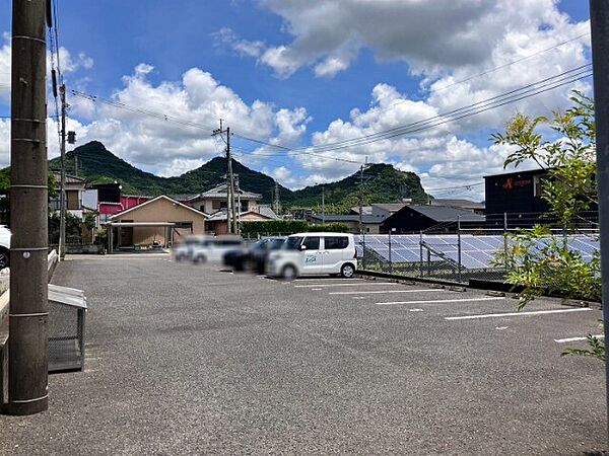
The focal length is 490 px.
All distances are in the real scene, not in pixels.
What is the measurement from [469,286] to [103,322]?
873cm

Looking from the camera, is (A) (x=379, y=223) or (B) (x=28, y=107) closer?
(B) (x=28, y=107)

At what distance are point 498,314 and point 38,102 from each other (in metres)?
7.56

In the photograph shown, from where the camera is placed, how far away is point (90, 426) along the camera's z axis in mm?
3496

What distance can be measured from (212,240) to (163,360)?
5524 millimetres

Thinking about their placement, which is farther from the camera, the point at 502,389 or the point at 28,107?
the point at 502,389

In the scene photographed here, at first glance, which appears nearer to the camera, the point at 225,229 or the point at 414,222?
the point at 225,229

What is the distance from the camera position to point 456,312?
868 centimetres

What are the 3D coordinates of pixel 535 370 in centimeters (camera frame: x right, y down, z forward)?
(233, 144, 498)

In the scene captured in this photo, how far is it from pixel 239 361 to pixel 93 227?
110 ft

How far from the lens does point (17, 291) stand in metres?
3.62

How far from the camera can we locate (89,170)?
52250mm

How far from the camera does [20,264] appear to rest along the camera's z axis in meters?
3.64

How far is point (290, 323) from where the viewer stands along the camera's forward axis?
748 centimetres

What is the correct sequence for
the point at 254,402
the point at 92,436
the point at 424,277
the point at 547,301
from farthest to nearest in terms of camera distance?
the point at 424,277
the point at 547,301
the point at 254,402
the point at 92,436

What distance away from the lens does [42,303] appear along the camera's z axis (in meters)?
3.71

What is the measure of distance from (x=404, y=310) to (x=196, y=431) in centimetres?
602

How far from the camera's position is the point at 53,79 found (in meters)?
10.8

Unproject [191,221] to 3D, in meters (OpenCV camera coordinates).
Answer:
(-3.91, -0.23, 17.03)

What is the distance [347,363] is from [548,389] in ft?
6.26

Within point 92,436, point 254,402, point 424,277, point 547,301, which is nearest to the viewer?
point 92,436

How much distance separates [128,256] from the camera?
1013 inches

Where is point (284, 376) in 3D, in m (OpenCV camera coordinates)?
(-0.19, 1.43, 4.73)
